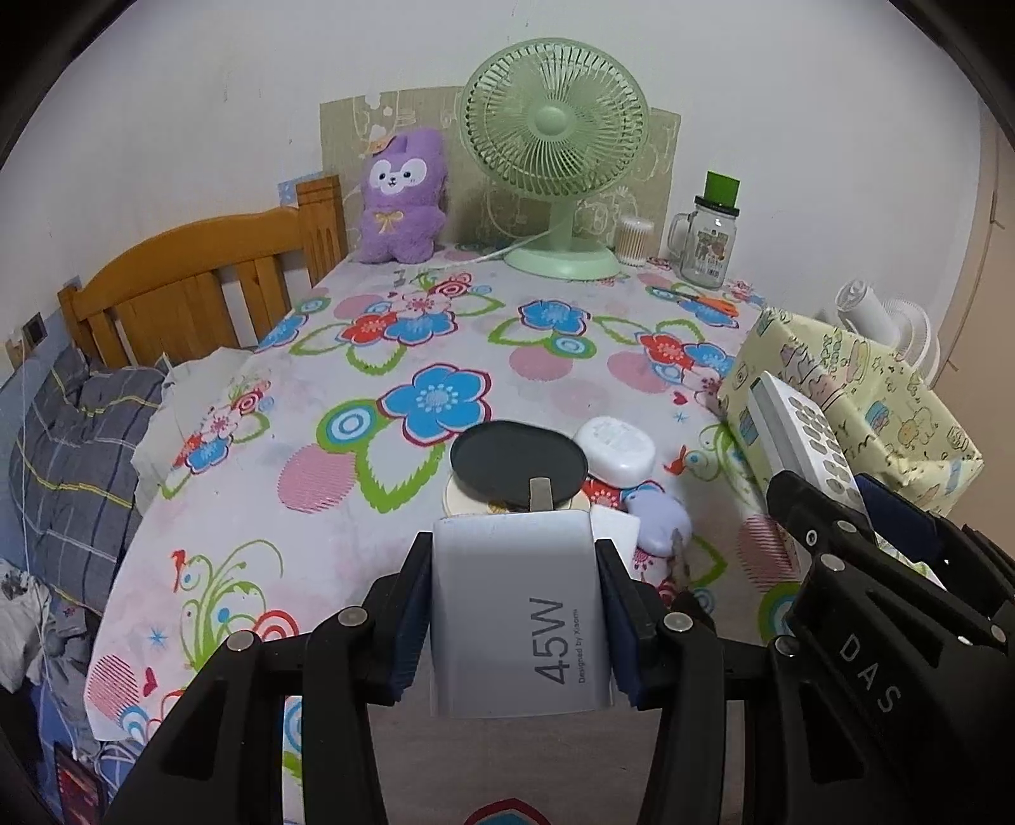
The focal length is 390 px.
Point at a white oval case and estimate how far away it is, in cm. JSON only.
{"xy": [616, 449], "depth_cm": 22.4}
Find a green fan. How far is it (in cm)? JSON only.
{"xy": [556, 153], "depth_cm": 34.0}
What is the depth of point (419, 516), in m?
0.21
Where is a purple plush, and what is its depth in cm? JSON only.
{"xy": [401, 198], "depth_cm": 45.4}
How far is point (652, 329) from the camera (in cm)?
38.7
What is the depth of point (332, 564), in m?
0.18
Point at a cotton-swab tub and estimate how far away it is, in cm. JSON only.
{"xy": [634, 240], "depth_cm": 52.9}
